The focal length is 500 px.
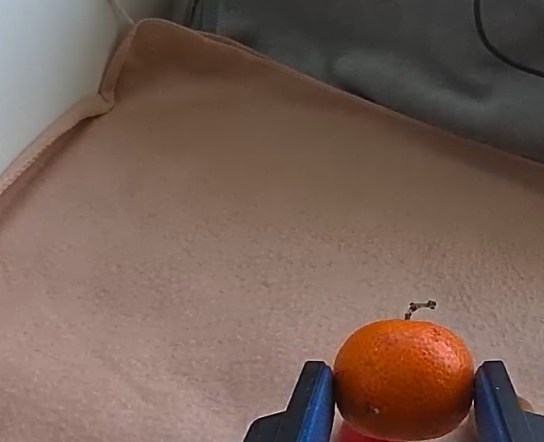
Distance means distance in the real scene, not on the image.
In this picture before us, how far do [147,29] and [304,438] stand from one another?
0.29 metres

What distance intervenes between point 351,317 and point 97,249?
0.413 feet

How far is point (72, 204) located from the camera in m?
0.25

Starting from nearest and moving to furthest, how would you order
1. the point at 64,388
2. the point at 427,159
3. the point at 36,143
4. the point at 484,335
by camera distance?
the point at 64,388, the point at 484,335, the point at 36,143, the point at 427,159

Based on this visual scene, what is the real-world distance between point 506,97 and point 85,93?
0.29 m

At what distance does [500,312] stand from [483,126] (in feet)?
0.49

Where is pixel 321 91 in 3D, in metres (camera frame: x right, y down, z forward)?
(0.032, -0.093, 0.346)

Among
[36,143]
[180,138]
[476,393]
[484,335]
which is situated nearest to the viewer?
[476,393]

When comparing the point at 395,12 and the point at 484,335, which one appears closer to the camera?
the point at 484,335

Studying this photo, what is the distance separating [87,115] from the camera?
0.963 feet

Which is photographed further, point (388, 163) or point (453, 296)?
point (388, 163)

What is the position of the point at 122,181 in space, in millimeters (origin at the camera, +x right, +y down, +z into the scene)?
(-84, -22, 266)

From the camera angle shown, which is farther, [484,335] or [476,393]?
[484,335]

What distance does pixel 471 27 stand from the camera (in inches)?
11.67

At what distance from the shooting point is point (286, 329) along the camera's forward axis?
0.21 m

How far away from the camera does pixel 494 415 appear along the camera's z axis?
8.8 cm

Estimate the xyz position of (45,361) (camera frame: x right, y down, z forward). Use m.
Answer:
(-0.095, 0.053, 0.181)

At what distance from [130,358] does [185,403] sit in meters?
0.03

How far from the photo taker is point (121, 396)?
17.7 centimetres

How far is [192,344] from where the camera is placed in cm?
20.1

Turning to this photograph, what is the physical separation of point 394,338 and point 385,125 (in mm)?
258

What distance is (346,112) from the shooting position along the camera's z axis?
35.0 cm

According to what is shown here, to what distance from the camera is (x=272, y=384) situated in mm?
192
